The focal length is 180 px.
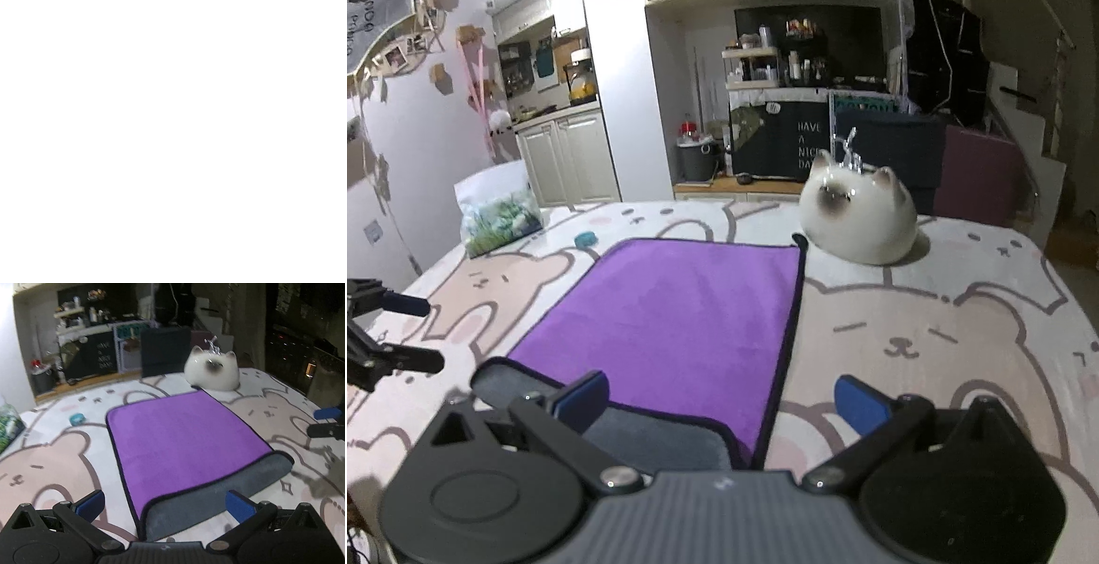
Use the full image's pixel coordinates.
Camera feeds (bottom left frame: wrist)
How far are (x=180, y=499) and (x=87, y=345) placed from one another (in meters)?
2.015

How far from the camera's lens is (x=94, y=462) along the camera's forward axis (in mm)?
304

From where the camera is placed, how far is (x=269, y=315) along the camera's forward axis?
7.842ft

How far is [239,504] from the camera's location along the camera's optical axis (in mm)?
115

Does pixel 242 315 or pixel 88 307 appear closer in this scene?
pixel 88 307

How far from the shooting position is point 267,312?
2.382 meters

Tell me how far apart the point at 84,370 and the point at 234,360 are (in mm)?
1839

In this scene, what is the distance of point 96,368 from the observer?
6.313 feet

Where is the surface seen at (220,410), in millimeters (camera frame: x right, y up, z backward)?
(120, 33, -448)

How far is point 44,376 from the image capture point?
1.651 m

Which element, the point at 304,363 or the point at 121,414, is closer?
the point at 121,414

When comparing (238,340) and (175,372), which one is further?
(238,340)

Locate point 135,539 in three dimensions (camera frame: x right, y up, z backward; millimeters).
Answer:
(-46, -145, -198)

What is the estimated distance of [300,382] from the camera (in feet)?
7.682

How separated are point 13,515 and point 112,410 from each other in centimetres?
38.9

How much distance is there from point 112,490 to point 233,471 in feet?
0.648

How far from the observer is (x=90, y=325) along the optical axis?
1672 millimetres
